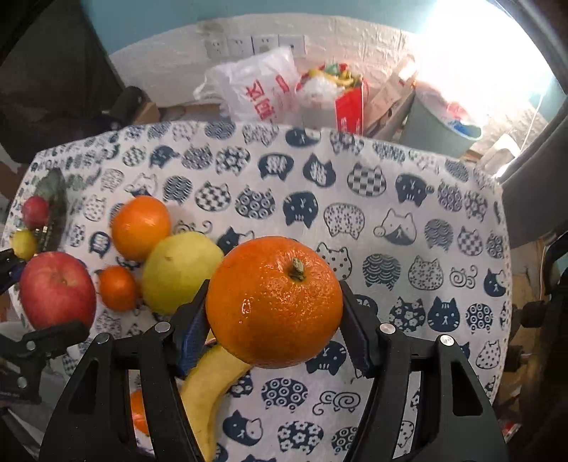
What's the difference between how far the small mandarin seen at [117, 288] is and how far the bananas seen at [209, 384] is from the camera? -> 24mm
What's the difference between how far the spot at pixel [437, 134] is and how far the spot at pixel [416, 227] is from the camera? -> 219mm
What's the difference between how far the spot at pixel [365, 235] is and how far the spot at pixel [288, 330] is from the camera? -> 134mm
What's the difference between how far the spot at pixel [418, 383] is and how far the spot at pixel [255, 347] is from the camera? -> 68mm
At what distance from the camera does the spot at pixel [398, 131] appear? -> 597mm
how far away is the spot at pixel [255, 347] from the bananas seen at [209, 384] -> 114mm
